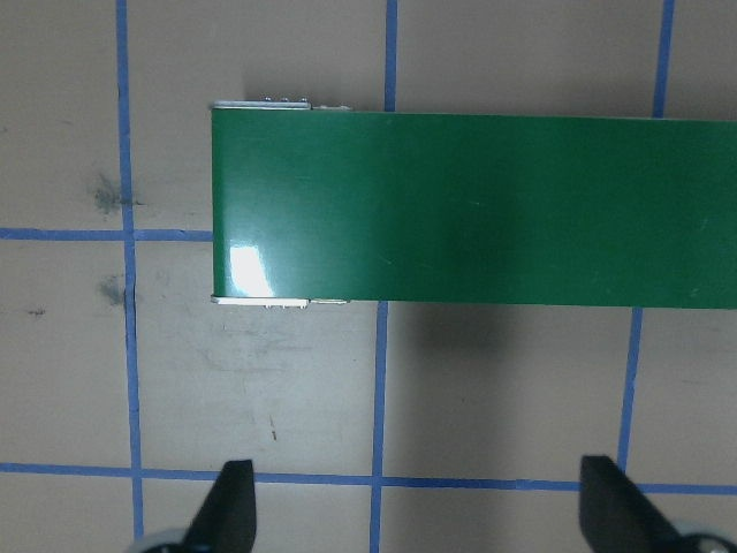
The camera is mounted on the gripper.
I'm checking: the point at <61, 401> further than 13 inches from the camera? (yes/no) yes
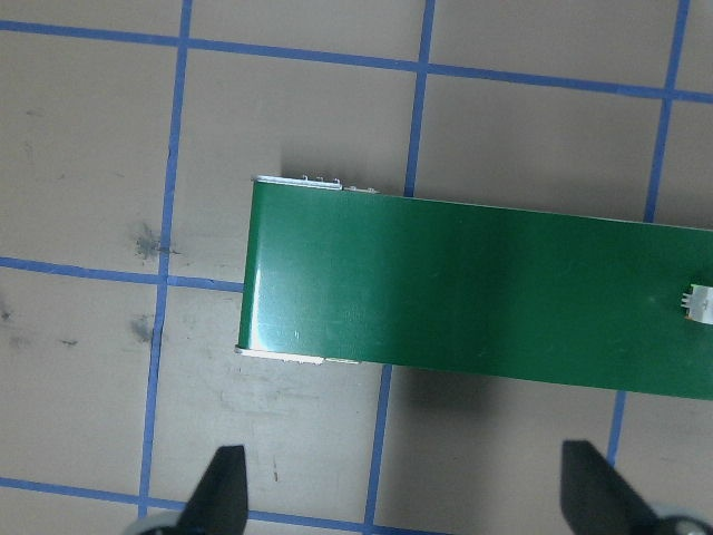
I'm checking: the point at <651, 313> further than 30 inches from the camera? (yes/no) no
